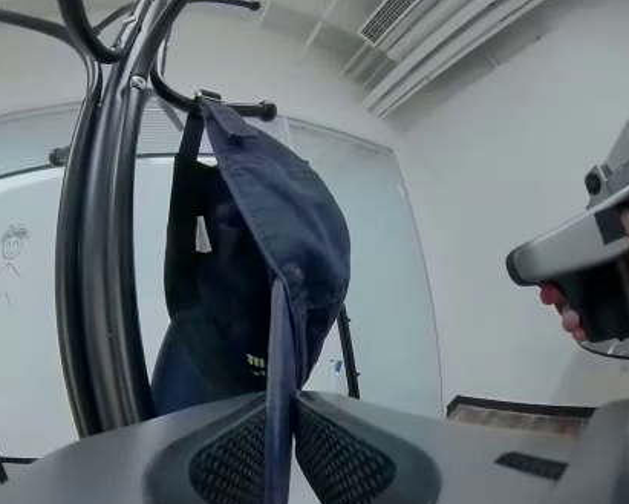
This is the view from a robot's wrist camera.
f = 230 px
distance camera point (374, 319)
I need it in centimetres. approximately 139cm
Judging from the image, how far is point (406, 195) from point (369, 78)? I need it in centimetres. approximately 127cm
Camera distance of point (406, 195)? I need it in centimetres. approximately 194cm
I'd like to know the distance between point (389, 232) and point (389, 343). I need it in centimetres. approximately 79cm
What distance is there between point (326, 78) and point (374, 319)? I need it in centimetres. approximately 201cm
Okay, point (375, 112) versus point (389, 232): which one's closer to the camera? point (389, 232)
Given 340cm, is point (369, 78) nearer the camera than that? yes
Of point (326, 78) and point (389, 343), which lies nearer to the camera? point (389, 343)
